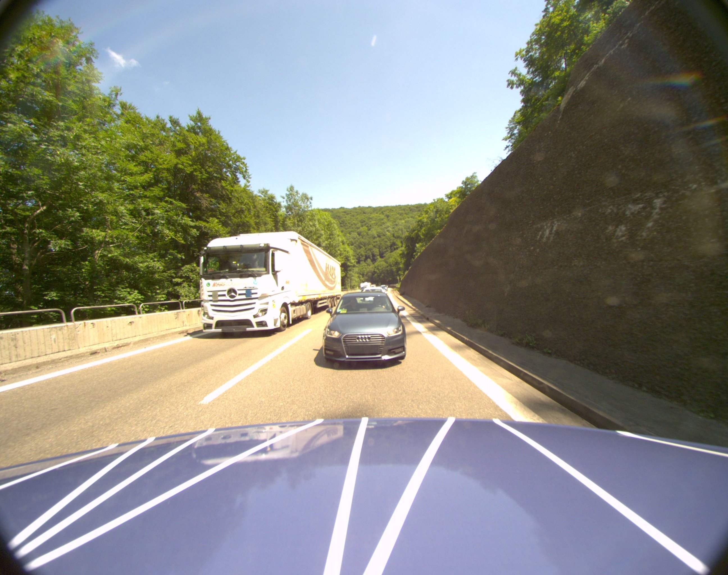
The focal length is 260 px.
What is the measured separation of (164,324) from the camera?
978 centimetres

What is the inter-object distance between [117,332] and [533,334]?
11.5 m

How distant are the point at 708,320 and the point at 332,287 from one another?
18.4m

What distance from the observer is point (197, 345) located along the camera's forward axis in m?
8.14

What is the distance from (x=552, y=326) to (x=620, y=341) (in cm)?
132

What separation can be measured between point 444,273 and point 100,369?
13.0 metres

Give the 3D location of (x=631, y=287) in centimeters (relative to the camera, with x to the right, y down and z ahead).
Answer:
(359, -4, 345)

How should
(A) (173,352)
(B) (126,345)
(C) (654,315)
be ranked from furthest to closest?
(B) (126,345), (A) (173,352), (C) (654,315)

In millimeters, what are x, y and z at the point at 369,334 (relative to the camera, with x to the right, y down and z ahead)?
(78, 886, 5173)

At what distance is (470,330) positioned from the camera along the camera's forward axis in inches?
307

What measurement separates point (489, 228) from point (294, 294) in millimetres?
7938

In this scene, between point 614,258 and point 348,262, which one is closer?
point 614,258

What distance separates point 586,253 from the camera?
437 cm

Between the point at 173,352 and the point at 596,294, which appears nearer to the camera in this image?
the point at 596,294

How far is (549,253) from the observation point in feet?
17.4

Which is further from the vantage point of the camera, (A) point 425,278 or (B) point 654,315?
(A) point 425,278

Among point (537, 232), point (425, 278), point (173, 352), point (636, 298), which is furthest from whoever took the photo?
point (425, 278)

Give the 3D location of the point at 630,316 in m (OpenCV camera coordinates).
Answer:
(3.48, 0.34, 3.36)

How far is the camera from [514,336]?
5735mm

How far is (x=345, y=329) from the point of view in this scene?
5.04 metres

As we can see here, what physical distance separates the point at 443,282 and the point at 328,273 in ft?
27.3

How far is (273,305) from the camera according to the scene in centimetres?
872

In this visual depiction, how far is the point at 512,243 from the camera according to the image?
690cm
